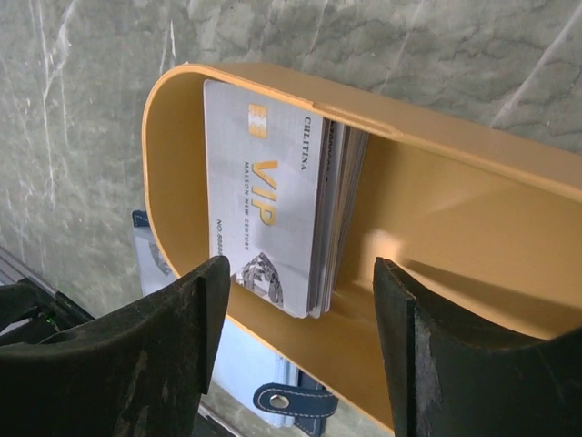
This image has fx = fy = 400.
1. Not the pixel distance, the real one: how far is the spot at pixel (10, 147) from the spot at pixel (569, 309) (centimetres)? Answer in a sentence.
The distance from the spot at pixel (10, 147) to the spot at pixel (569, 309) is 45.9 cm.
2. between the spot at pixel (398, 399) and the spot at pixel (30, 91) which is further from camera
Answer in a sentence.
Between the spot at pixel (30, 91) and the spot at pixel (398, 399), the one that lies farther from the camera is the spot at pixel (30, 91).
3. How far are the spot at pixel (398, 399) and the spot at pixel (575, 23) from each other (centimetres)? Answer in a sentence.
The segment joining the spot at pixel (398, 399) and the spot at pixel (575, 23) has a length of 11.1 cm.
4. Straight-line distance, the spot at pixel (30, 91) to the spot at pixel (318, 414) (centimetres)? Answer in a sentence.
In the real scene, the spot at pixel (30, 91) and the spot at pixel (318, 414) are separated by 32.1 cm, point to point.
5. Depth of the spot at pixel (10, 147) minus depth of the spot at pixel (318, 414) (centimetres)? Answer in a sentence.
Taking the spot at pixel (318, 414) as the reference, the spot at pixel (10, 147) is farther away by 19.1 cm.
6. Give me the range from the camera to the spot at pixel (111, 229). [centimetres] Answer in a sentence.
The z-distance from the camera to the spot at pixel (111, 229) is 31.7 cm.
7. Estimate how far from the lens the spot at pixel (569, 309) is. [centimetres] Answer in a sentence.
The depth of the spot at pixel (569, 309) is 12.3 cm.
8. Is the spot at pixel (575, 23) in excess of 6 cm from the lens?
Yes
